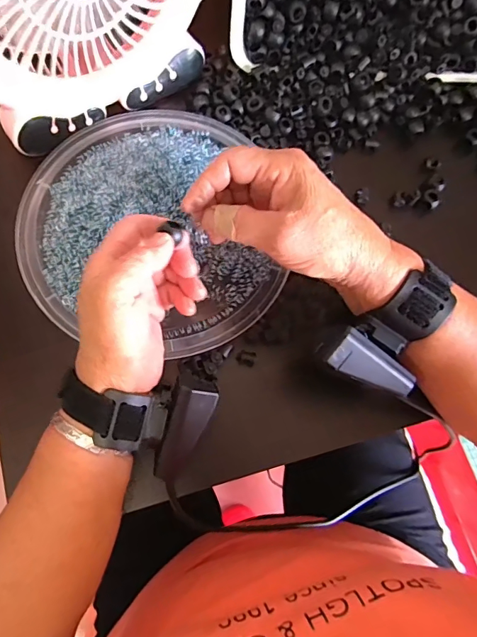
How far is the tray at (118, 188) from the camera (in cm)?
36.5
